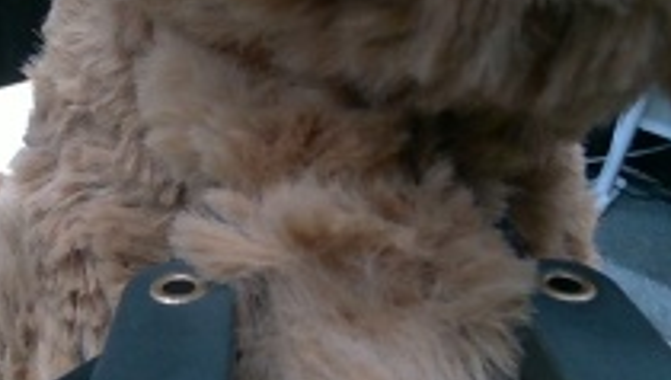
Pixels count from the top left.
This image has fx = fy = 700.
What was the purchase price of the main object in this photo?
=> Cannot be determined from the photo.
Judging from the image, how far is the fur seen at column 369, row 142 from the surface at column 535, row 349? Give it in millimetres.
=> 27 mm
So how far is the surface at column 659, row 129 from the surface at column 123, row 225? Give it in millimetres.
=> 2001 mm
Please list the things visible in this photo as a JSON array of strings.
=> ["light brown furry object", "two dark gripper fingers with brass-coloured rings", "pale pole-like item", "grey floor", "bright white area"]
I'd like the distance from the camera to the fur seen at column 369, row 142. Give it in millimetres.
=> 77 mm
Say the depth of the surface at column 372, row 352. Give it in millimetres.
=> 71 mm
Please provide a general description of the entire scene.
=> A large object covered in light brown, shaggy fur fills most of the view. Two dark gripper fingers, each with a brass-coloured ring around a hole, extend in from the bottom edge. Behind the object, a grey surface and a pale pole-like item are visible on the right, and a bright white area appears on the left.
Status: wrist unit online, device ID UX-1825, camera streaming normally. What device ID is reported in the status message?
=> The reported device ID is UX-1825.
